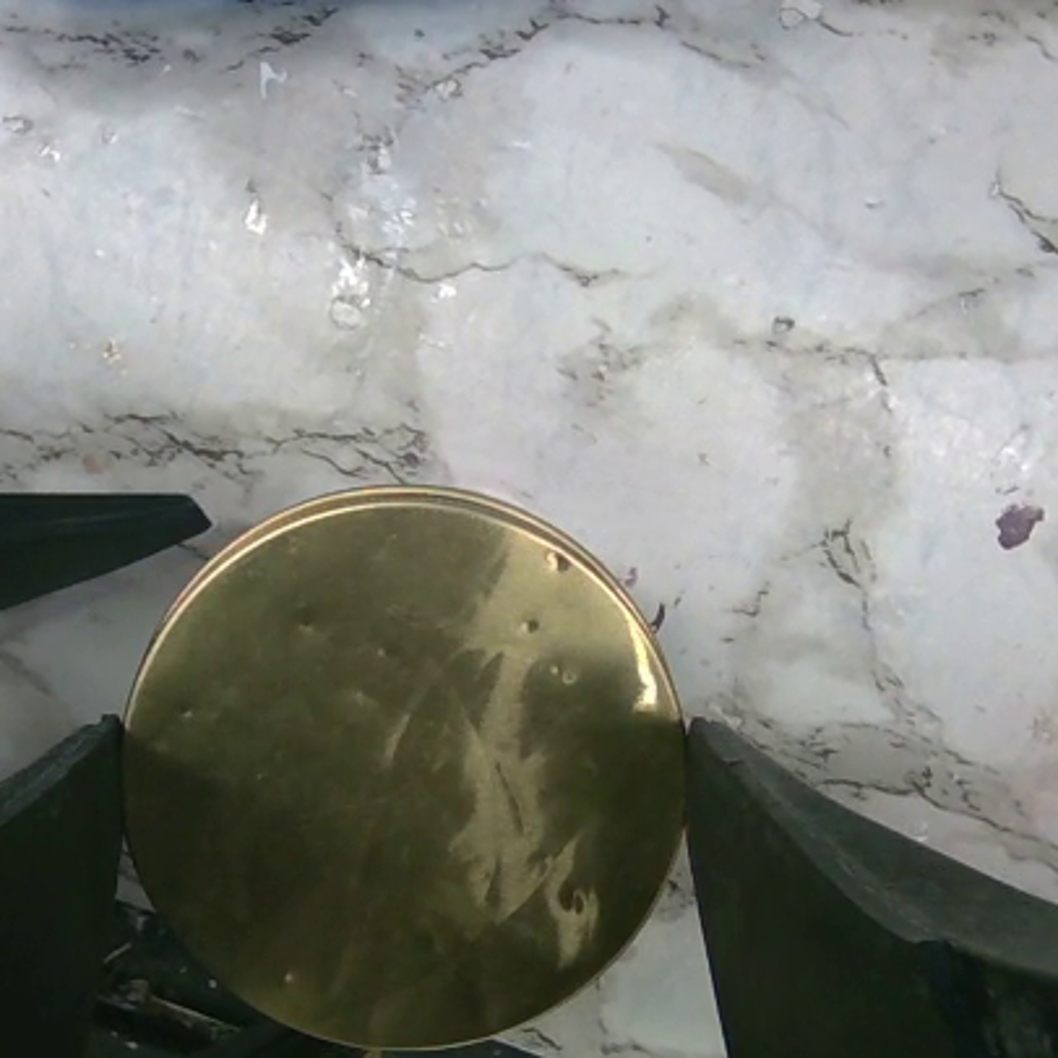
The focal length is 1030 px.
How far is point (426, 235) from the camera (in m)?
0.20
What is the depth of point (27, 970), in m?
0.10
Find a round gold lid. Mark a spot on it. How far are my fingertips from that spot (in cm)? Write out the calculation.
Where the fingertips would meet: at (416, 754), depth ~ 14.9 cm
Round gold lid: at (405, 749), depth ~ 14.0 cm
Forward = object depth - fingertip depth = 14.0 - 14.9 = -0.9 cm
Right of the fingertips ~ -0.1 cm
Down from the fingertips ~ -0.2 cm
Distance = sqrt(forward**2 + right**2 + down**2) = sqrt((-0.9)**2 + (-0.1)**2 + (-0.2)**2) = 0.9 cm
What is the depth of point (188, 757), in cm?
14.0
